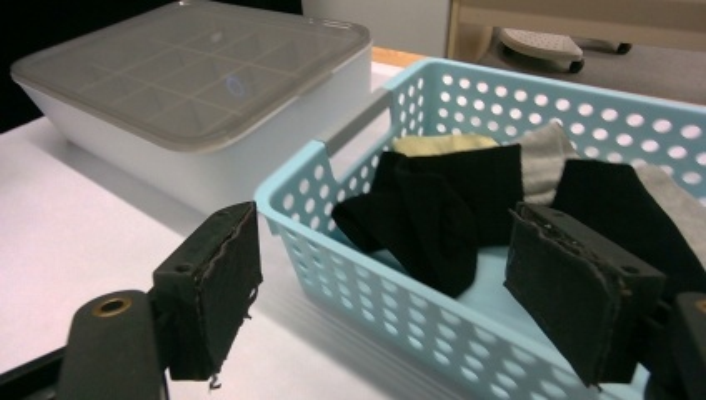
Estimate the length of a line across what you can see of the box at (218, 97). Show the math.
Real size ≈ 29.9 cm
Edge pixels: (83, 147), (369, 43)
Apparent size = sqrt((369 - 83)^2 + (147 - 43)^2) = 304 px
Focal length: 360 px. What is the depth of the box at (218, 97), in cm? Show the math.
Distance from the camera = focal length * real size / apparent size = 360 * 29.9 / 304 = 35.4 cm
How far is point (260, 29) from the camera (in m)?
0.448
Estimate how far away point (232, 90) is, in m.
0.347
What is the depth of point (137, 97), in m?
0.348
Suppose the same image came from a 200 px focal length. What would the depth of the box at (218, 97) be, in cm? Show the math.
Distance from the camera = focal length * real size / apparent size = 200 * 29.9 / 304 = 19.7 cm
